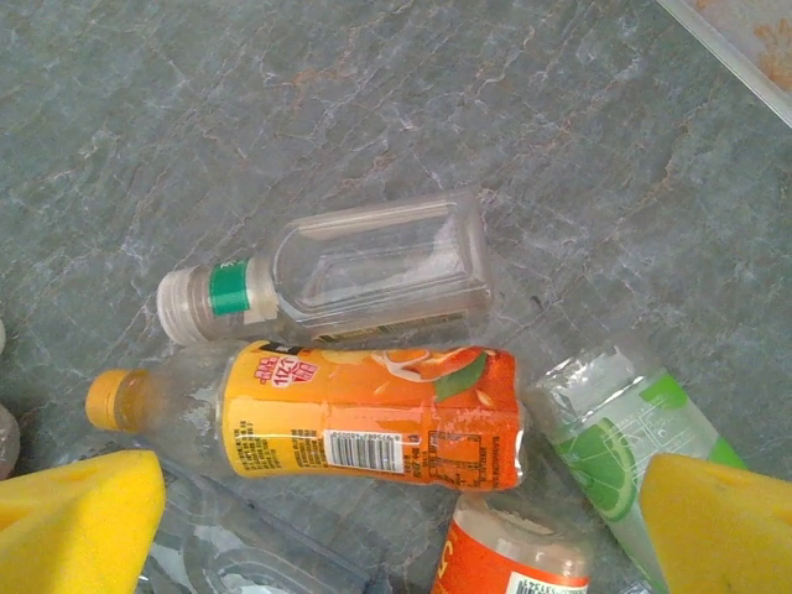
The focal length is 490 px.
Which way sideways should the orange cap at (100, 402) move so that it sits halfway across the photo horizontally?
=> right
one word, left or right: which side of the orange cap at (100, 402) is the lime bottle at (609, 407) on in the picture?
=> right
Quick question: if the gripper goes left, does it move away from the orange-juice bottle at (232, 407)?
=> no
moving the gripper 2 inches forward: do the fingertips end up past the orange cap at (100, 402)?
=> no
